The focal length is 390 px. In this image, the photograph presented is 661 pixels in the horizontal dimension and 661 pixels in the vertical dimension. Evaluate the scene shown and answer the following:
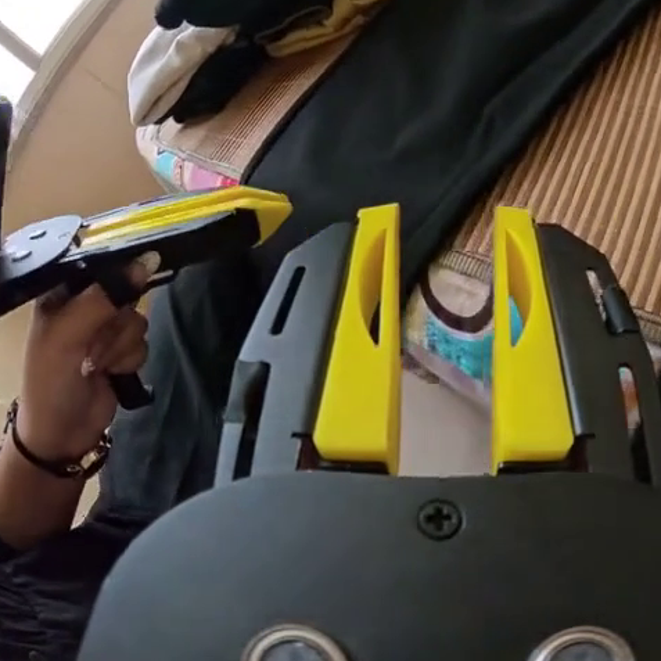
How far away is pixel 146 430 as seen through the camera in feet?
1.189

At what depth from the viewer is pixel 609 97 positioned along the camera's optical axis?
162mm

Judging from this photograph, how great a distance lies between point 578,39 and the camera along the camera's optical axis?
0.171 m

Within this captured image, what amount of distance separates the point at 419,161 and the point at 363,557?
241 mm

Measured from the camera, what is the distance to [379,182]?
0.846ft

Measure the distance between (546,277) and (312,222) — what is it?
0.230 m

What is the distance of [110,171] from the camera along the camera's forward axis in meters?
1.203

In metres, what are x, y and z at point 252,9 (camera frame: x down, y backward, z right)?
(-0.365, -0.363, -0.120)

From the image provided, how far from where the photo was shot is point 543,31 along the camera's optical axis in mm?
186

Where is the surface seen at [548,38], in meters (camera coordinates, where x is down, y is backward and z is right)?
(-0.199, -0.185, 0.143)

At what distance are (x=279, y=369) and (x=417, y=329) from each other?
176 mm

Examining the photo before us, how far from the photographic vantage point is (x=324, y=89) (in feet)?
1.102

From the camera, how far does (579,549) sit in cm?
4.3

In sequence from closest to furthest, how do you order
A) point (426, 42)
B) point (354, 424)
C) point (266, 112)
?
point (354, 424) → point (426, 42) → point (266, 112)

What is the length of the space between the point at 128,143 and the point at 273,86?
3.290 ft

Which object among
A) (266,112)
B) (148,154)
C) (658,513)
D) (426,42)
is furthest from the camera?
(148,154)

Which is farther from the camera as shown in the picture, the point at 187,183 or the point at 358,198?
the point at 187,183

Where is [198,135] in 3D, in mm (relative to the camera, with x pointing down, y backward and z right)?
(-291, -565, -226)

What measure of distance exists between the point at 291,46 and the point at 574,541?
1.914ft

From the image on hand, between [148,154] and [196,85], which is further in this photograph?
[148,154]

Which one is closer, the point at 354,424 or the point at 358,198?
the point at 354,424

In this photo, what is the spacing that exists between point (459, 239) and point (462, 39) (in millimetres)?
176

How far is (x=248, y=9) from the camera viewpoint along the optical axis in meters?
0.362
